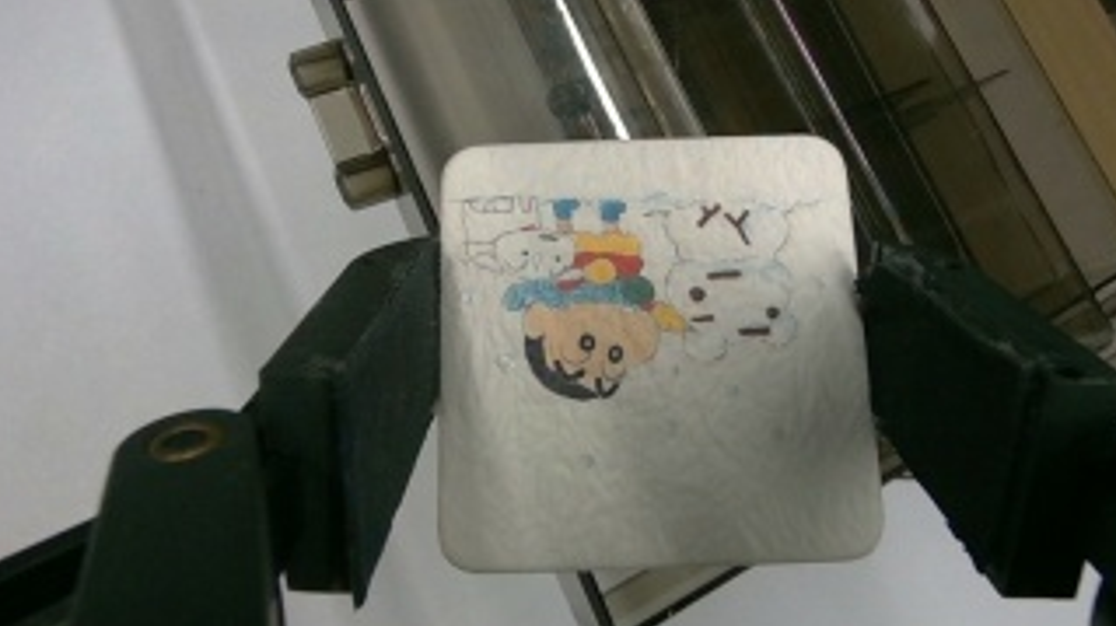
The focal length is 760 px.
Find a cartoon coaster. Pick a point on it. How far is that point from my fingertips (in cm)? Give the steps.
Where the fingertips would meet: at (646, 288), depth ≈ 11.2 cm
Cartoon coaster: at (655, 438), depth ≈ 8.9 cm
Forward = object depth - fingertip depth = 8.9 - 11.2 = -2.3 cm
Right of the fingertips ≈ -0.1 cm
Down from the fingertips ≈ 1.6 cm
Straight-line distance = √(forward² + right² + down²) = √((-2.3)² + (-0.1)² + 1.6²) = 2.8 cm
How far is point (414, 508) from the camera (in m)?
0.209
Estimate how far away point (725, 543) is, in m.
0.087
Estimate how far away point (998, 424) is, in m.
0.070
